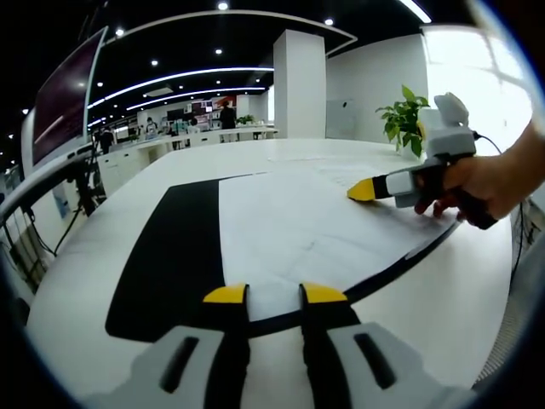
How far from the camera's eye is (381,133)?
232.5cm

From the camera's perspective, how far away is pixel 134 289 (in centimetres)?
10.7

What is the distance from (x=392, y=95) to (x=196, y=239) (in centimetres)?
310.5

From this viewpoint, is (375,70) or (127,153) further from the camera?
(375,70)

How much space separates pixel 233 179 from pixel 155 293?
10.67 inches

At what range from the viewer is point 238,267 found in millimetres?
141

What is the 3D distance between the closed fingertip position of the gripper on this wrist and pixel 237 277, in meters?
0.036

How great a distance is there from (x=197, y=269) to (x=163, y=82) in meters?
6.407

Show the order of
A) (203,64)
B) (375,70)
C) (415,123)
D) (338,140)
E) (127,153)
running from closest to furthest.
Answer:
(415,123) → (338,140) → (127,153) → (375,70) → (203,64)

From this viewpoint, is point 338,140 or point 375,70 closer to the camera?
point 338,140

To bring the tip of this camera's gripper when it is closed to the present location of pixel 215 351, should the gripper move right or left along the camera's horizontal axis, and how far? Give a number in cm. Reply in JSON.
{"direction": "left", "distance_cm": 2.4}

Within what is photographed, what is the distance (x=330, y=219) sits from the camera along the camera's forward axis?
0.197 meters

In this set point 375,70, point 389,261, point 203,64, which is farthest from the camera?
point 203,64

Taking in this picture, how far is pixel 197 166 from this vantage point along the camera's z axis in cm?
47.9

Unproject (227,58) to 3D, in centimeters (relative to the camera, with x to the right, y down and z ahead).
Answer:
(-124.2, -387.9, 348.2)

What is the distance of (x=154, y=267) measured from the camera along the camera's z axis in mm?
134

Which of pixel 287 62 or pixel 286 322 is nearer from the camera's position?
pixel 286 322

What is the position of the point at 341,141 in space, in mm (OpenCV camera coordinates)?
(423, -391, 1023)

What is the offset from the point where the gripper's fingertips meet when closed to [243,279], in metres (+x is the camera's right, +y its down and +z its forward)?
(-0.028, 0.000, 0.014)

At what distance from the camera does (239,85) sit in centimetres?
546.2

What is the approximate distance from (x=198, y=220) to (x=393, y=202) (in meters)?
0.272

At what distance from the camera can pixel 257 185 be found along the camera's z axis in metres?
0.309

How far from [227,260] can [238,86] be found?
275.35 inches

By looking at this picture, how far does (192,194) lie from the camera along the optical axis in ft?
0.951

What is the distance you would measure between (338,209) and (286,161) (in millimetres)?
307

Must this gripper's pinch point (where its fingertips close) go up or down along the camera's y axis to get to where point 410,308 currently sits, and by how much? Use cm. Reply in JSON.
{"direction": "down", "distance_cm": 2.1}

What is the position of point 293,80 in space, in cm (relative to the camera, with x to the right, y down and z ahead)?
(29.7, -194.1, 232.4)
